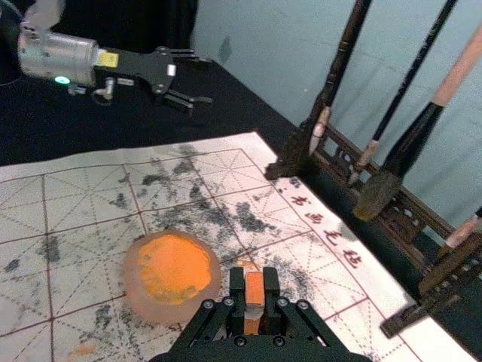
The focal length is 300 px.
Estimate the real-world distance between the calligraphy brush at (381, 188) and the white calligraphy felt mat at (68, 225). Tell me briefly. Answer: approx 13.4 inches
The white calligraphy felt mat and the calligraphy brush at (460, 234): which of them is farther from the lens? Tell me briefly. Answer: The white calligraphy felt mat, by depth.
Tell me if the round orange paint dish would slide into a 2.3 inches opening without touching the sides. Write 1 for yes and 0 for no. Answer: 0
